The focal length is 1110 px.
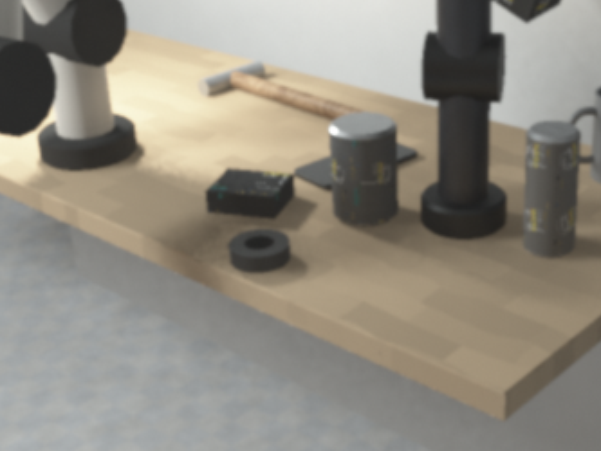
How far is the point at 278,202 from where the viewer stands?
125.5cm

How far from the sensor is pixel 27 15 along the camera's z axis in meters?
1.358

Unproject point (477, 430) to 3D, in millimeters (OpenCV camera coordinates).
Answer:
(323, 373, 2015)

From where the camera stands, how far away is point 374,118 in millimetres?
1212

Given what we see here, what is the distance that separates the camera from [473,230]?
1.169 meters

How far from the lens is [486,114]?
114.3cm

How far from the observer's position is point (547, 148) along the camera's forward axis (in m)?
1.074

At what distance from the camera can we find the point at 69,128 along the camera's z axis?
1.412 metres

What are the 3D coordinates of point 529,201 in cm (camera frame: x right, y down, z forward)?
(23.2, -2.5, 111.3)

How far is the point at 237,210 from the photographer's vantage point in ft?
4.138

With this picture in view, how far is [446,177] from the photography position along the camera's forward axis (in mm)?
1174

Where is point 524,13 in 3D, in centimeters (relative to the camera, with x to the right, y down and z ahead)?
(27.3, -25.8, 133.7)
